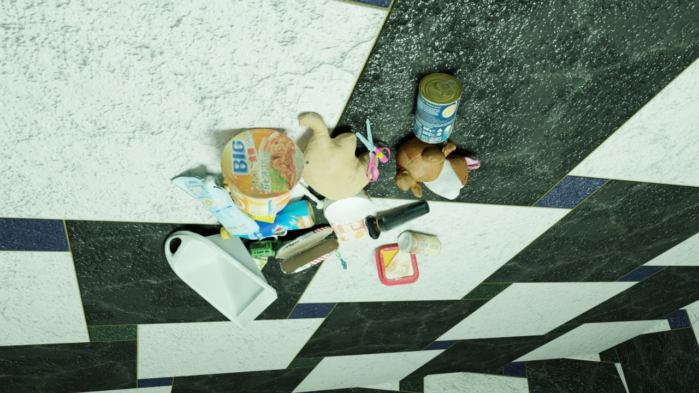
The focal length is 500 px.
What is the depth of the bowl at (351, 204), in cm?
114.1
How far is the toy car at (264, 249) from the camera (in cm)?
129.3
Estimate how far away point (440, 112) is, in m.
0.881
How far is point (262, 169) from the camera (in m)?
0.900
